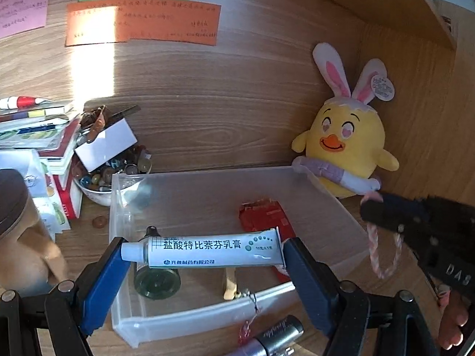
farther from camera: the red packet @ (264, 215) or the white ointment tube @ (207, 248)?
red packet
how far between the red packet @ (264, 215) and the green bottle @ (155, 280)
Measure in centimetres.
16.3
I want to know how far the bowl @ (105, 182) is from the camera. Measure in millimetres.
252
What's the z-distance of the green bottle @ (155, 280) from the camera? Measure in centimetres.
17.3
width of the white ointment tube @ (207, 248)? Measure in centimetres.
1.5
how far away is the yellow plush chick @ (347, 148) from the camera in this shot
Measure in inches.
12.1
